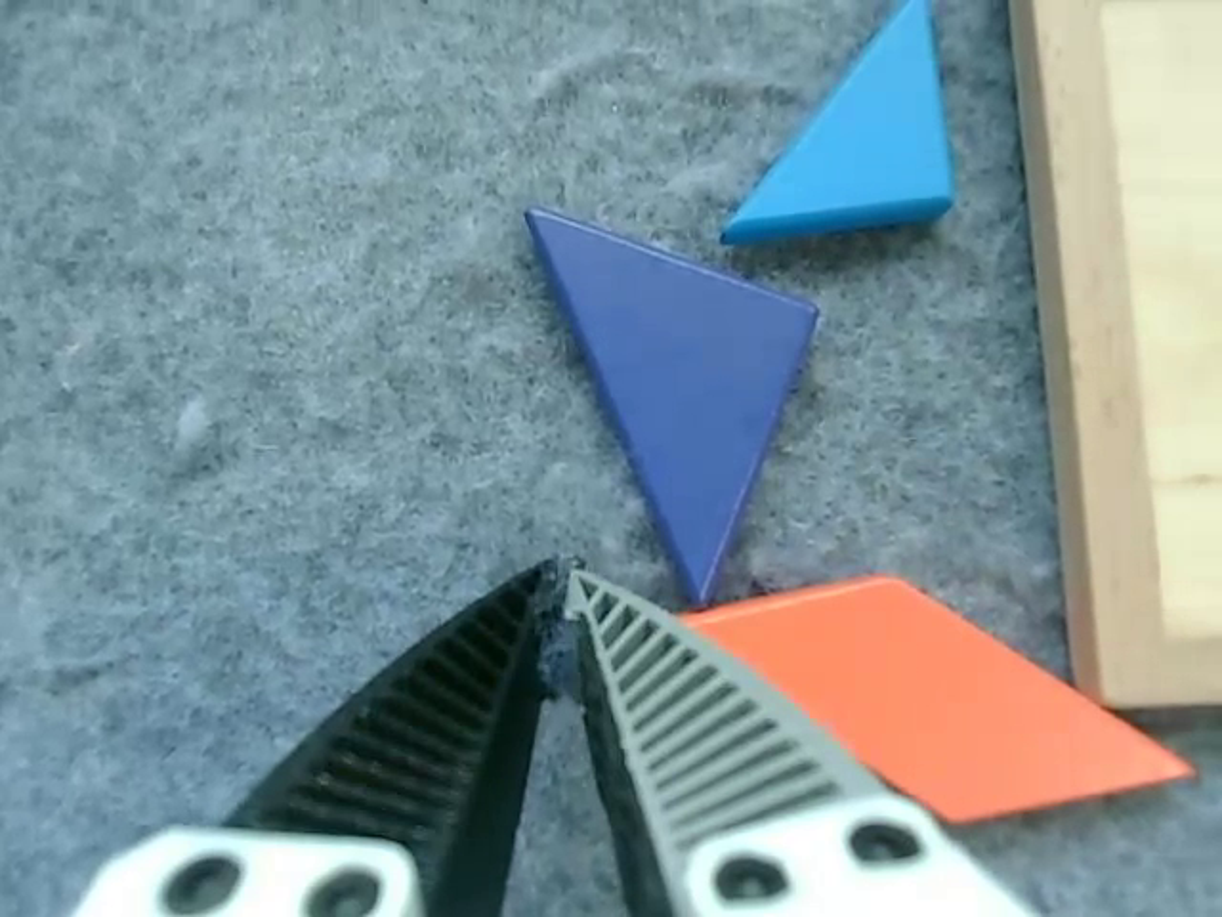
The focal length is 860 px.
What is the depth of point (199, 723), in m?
0.139
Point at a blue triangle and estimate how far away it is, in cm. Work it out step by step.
Pixel: (867, 163)
Endpoints: (817, 115), (941, 213)
Size in the image = √((941 − 817)² + (213 − 115)²) = 158 px
Real size ≈ 2.3 cm
Distance from the camera = focal length × real size / size in the image = 860 × 2.3 / 158 = 12.5 cm
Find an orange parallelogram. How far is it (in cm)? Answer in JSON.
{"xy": [957, 721], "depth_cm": 11.9}
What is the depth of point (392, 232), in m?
0.142
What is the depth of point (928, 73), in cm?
12.7
